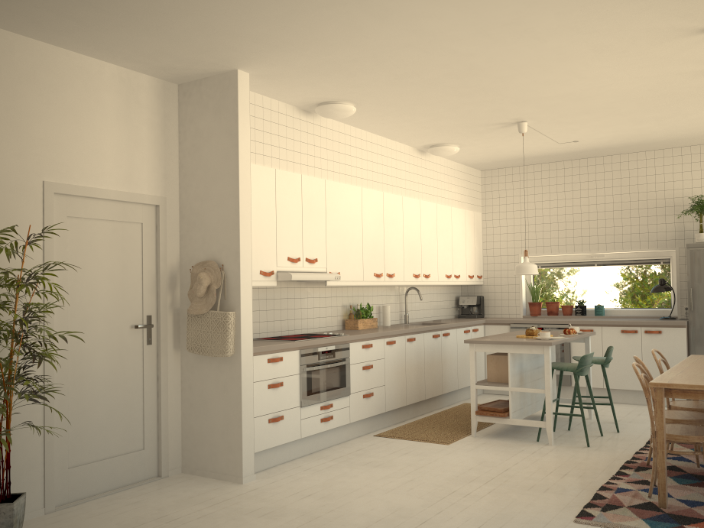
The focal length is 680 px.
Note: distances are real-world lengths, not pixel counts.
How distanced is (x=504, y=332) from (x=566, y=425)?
200 cm

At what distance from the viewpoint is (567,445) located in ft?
18.5

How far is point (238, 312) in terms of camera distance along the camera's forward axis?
4743 millimetres

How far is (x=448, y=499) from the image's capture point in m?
4.25

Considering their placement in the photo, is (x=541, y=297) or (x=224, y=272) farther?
(x=541, y=297)

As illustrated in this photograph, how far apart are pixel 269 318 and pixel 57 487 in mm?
2205

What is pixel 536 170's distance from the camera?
8648 millimetres

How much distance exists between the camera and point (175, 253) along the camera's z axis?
5.06 m

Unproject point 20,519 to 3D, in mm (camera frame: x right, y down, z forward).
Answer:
(-1752, 1349, 3603)

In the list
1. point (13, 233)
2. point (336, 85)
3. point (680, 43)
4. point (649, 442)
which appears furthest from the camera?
point (649, 442)

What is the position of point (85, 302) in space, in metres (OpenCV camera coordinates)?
(-1.74, 0.25, 4.46)

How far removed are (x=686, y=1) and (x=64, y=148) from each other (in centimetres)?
380

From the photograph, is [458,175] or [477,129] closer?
[477,129]

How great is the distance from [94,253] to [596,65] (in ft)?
12.2

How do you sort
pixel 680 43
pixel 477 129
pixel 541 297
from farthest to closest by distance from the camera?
pixel 541 297
pixel 477 129
pixel 680 43

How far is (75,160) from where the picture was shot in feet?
14.4

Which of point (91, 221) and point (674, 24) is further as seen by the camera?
point (91, 221)

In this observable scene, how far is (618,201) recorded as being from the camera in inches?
318

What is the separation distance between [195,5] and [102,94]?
121 centimetres

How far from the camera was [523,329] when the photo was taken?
8097mm

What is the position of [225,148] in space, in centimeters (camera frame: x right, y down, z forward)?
(-90, -82, 485)

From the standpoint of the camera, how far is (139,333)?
481 centimetres

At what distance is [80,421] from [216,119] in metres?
2.26
